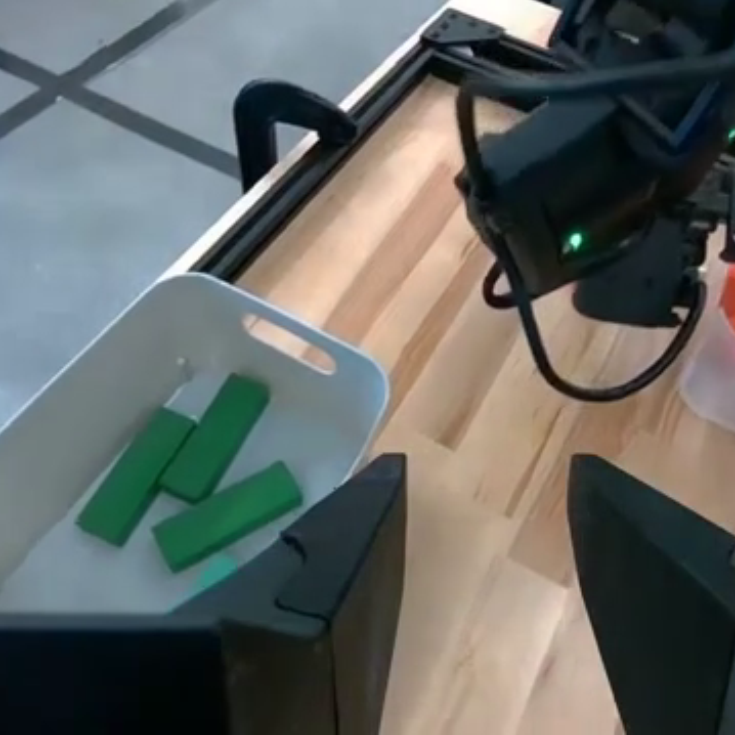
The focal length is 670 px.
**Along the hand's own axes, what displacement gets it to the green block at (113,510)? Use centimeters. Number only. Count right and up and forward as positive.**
-17.8, -12.7, 19.7

